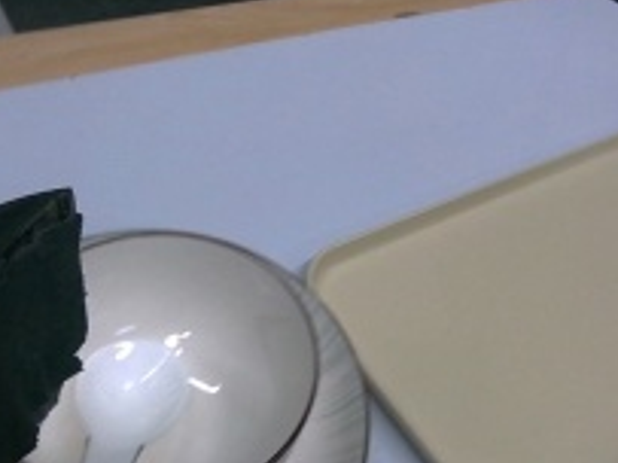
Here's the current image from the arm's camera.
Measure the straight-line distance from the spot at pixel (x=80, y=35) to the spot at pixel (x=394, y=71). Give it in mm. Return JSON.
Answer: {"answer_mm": 258}
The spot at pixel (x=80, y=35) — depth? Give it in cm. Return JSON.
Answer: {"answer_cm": 53.1}
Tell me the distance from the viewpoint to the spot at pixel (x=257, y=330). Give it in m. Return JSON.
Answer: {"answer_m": 0.274}
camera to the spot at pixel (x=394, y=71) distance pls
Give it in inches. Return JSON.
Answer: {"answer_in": 21.3}
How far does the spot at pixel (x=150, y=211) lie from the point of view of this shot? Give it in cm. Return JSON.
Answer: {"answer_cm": 38.3}
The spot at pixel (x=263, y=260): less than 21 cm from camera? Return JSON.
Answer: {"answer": false}
